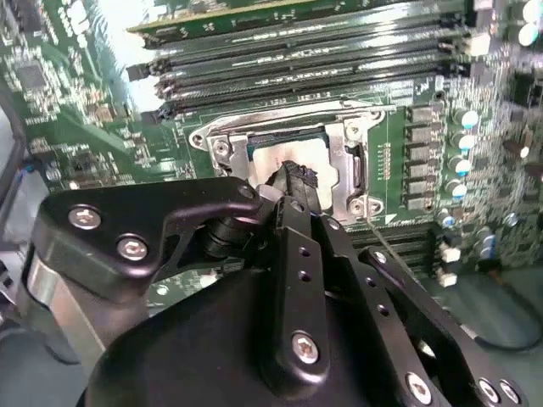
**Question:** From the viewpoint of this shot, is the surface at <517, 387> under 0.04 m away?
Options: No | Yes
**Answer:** No

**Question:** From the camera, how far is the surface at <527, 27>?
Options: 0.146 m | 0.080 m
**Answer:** 0.146 m

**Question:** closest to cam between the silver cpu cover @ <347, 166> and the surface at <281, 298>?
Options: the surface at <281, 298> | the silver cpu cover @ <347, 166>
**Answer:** the surface at <281, 298>

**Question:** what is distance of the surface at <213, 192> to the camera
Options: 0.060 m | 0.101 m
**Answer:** 0.101 m

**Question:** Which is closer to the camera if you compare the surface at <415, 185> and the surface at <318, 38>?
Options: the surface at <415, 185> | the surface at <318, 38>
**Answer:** the surface at <318, 38>

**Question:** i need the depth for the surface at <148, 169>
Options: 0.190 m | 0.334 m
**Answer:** 0.190 m

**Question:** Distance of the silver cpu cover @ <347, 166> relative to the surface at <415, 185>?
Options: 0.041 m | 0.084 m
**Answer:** 0.041 m

